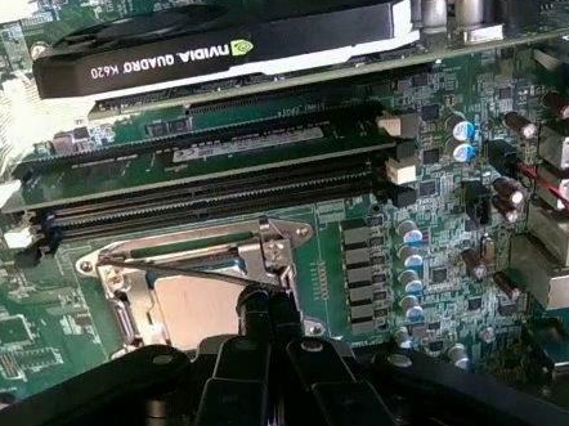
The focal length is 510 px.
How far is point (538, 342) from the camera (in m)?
0.23
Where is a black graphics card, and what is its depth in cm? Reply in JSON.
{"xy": [321, 25], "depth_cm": 11.0}
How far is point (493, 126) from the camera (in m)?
0.20
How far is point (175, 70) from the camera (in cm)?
11.3
